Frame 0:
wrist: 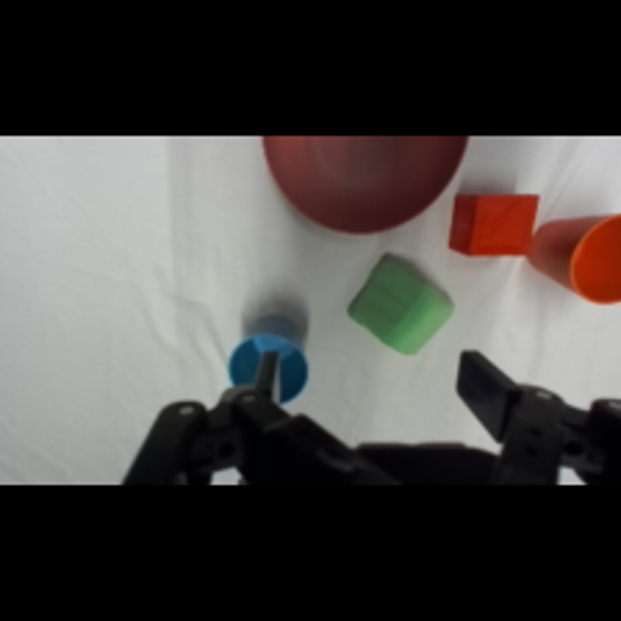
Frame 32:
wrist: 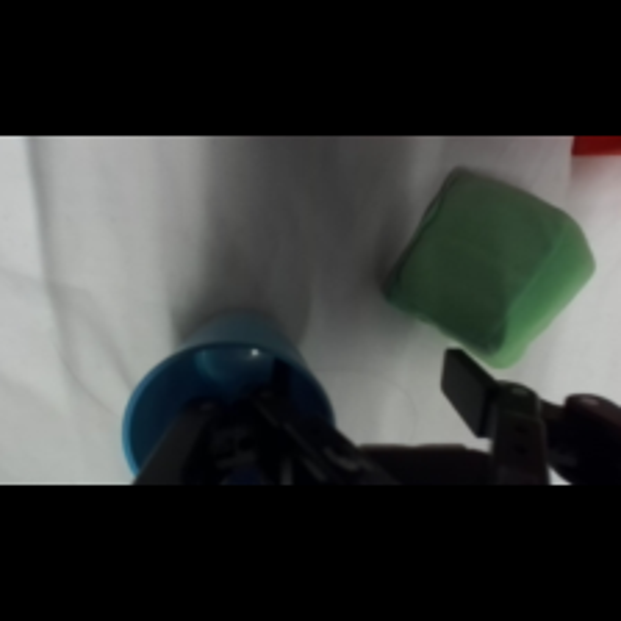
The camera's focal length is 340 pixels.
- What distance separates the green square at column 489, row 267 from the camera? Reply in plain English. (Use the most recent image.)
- Roughly 169 millimetres.
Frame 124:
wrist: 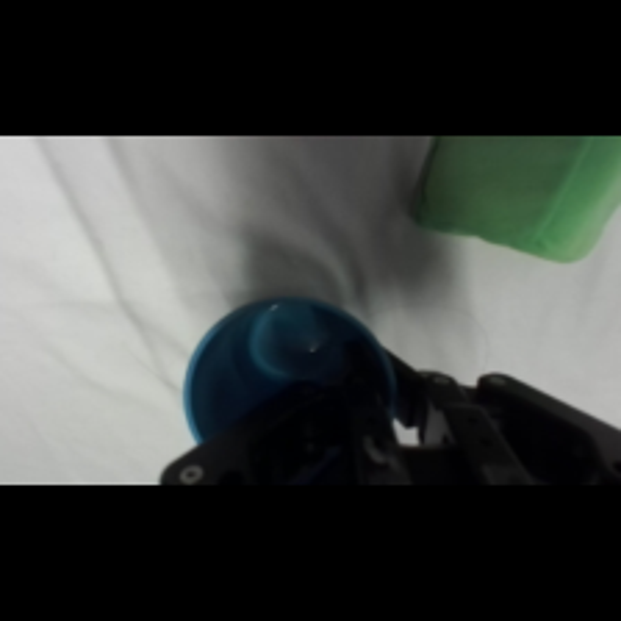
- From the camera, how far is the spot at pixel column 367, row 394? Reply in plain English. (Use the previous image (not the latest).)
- About 227 millimetres from the camera.
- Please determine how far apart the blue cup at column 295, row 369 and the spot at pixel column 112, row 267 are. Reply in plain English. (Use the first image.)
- About 244 millimetres.
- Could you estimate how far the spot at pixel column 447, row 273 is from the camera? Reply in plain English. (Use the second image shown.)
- 178 millimetres or so.
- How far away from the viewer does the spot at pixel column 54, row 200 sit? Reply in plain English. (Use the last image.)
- It's about 184 millimetres away.
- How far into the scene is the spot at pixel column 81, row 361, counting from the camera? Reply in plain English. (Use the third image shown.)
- About 227 millimetres from the camera.
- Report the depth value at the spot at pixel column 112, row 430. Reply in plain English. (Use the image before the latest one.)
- 215 millimetres or so.
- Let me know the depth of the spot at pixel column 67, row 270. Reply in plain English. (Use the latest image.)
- The spot at pixel column 67, row 270 sits about 200 millimetres away.
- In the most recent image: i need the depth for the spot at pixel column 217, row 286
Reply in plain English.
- 205 millimetres or so.
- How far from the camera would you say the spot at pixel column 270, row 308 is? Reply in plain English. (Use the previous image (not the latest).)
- Estimated at 202 millimetres.
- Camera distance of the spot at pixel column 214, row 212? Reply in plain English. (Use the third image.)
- 187 millimetres or so.
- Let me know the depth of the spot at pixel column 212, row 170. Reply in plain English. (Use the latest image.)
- It's roughly 178 millimetres from the lens.
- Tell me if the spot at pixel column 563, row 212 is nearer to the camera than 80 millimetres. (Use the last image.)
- No
